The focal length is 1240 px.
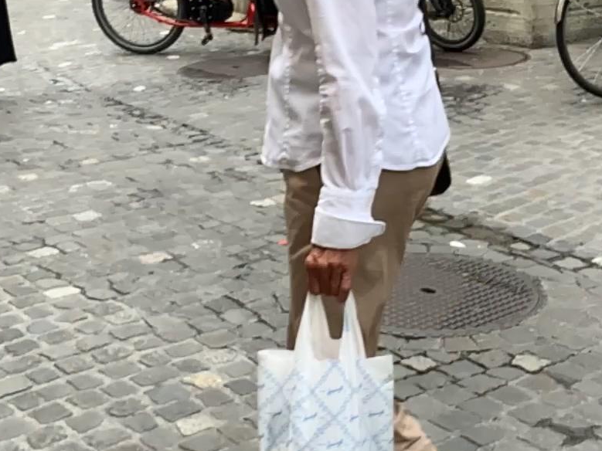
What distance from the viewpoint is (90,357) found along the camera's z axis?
3.40m

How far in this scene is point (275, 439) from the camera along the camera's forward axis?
1.80 meters

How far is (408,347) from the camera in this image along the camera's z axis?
3.41 meters

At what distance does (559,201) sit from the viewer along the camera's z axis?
4.64 meters

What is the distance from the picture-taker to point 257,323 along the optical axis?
3.63 metres

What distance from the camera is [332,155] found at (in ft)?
5.88

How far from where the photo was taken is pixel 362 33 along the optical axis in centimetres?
175

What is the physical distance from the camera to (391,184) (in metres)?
1.87
